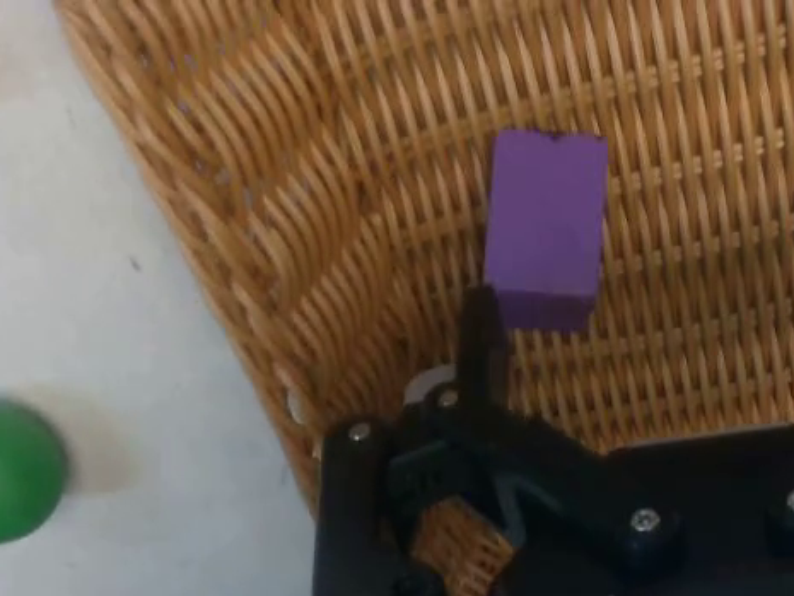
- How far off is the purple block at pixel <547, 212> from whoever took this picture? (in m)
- 0.267 m
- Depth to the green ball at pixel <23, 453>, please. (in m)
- 0.315 m
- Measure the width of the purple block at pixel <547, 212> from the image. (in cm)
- 2.9 cm
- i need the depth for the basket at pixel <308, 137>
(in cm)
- 25.6 cm
